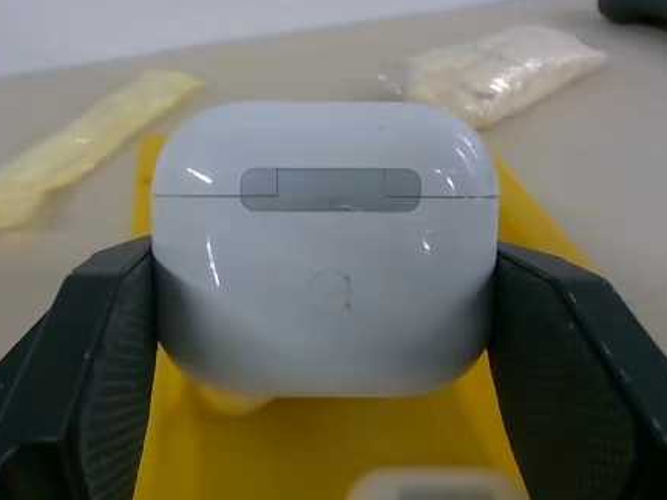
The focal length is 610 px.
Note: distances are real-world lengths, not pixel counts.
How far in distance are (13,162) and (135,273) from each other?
325 mm

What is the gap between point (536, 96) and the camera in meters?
0.434

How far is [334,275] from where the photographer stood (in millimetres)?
87

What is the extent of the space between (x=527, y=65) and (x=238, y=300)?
0.403m

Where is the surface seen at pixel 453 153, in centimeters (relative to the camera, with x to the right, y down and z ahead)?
(1.7, -1.4, 9.0)

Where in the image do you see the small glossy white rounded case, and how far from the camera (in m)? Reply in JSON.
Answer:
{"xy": [325, 244], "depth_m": 0.086}

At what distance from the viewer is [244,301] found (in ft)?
0.285

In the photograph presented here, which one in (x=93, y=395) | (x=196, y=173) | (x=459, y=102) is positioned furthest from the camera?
(x=459, y=102)

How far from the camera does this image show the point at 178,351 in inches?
3.58

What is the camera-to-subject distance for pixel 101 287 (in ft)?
0.241

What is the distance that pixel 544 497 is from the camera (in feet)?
0.252

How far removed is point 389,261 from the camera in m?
0.087

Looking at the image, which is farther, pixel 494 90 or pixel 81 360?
pixel 494 90

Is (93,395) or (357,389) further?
(357,389)

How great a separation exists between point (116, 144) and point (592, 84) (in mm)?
376

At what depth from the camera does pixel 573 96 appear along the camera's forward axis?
48.0 centimetres

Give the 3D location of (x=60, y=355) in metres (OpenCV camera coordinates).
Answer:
(-0.029, 0.011, 0.062)

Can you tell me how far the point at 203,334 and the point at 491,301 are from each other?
4.3 centimetres
